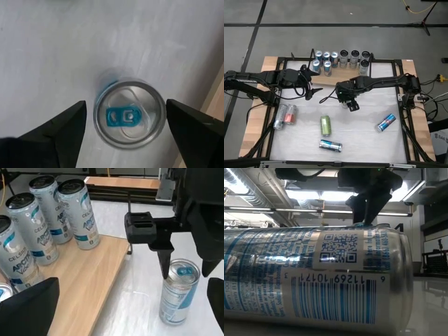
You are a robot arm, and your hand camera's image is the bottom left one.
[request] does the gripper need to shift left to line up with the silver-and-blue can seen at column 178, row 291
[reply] no
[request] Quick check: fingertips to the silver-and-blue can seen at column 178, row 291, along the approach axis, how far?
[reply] The silver-and-blue can seen at column 178, row 291: 170 millimeters.
